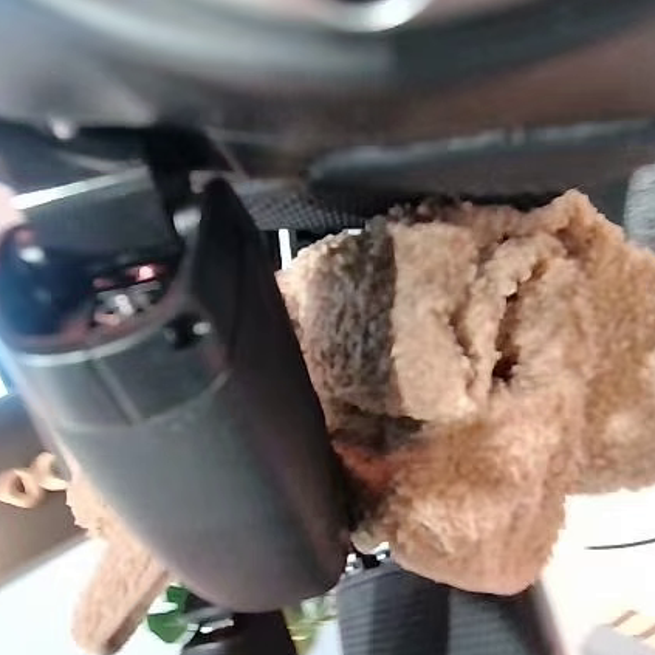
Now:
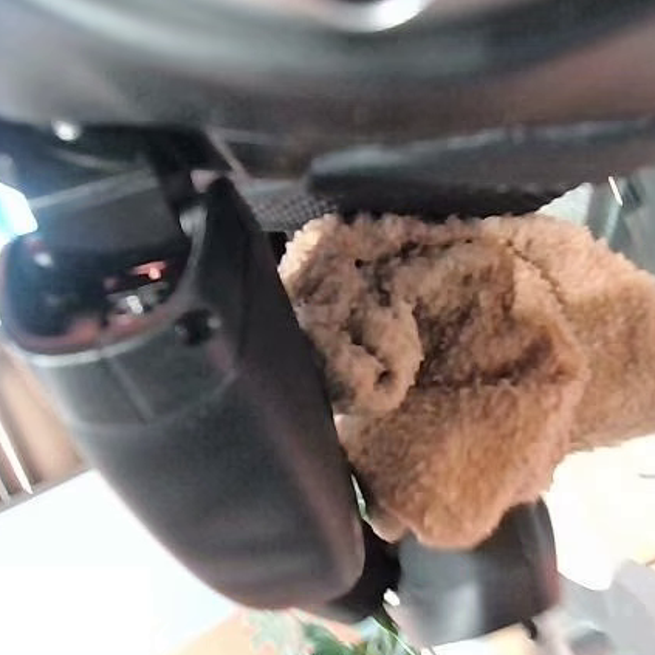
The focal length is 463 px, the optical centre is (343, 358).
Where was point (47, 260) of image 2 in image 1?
on the gripper
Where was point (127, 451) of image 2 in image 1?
on the gripper
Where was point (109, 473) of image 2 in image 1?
on the gripper
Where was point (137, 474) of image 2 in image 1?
on the gripper
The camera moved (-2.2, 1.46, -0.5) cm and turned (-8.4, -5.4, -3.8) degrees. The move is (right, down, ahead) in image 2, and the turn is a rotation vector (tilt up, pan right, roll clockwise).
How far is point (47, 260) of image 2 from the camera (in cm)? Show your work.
In image 1: it moves with the camera, so can't triangulate
Depth by eye ≈ 5.8 cm
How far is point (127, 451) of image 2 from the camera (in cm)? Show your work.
In image 1: it moves with the camera, so can't triangulate
Depth by eye ≈ 6.6 cm
